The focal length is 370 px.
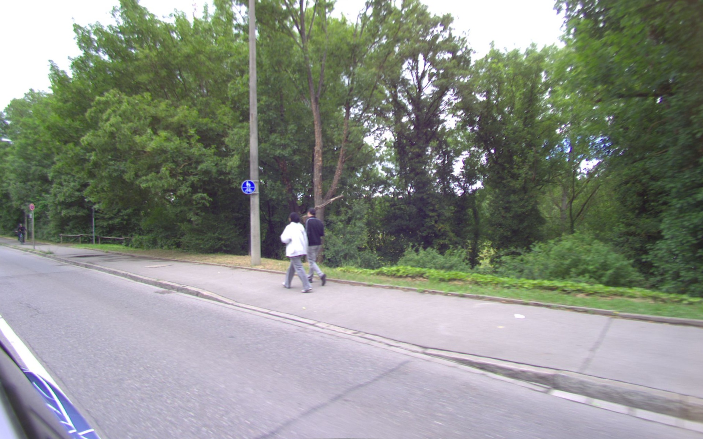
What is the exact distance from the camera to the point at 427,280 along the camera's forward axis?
8.51m

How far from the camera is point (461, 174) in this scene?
97.6 ft

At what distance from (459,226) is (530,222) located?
7339mm

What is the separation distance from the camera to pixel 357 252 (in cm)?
1399

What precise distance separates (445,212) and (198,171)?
12.9 m

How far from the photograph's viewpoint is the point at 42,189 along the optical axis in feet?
108

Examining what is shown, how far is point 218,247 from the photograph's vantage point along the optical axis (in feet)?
52.0

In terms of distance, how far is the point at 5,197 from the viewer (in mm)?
36203

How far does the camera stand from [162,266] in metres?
13.7

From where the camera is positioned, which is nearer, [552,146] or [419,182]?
[419,182]

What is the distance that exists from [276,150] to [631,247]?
58.1 ft

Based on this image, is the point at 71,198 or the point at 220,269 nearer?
the point at 220,269

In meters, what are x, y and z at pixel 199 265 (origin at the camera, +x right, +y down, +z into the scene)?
(-5.35, 1.68, 13.30)

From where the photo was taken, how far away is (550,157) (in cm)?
2099

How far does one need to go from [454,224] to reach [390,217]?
602 centimetres

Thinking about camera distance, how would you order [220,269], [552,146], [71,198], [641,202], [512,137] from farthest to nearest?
[71,198] → [552,146] → [512,137] → [641,202] → [220,269]

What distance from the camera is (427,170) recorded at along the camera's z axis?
2035 centimetres

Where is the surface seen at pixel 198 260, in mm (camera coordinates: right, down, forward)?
(-6087, 1697, 15100)

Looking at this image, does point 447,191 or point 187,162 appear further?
point 447,191

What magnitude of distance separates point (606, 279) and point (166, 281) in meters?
11.4

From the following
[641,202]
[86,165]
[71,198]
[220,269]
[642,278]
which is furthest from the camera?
[71,198]

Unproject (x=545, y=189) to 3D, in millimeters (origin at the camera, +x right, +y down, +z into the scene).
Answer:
(11520, -1620, 21157)

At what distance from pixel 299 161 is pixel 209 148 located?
4.80m
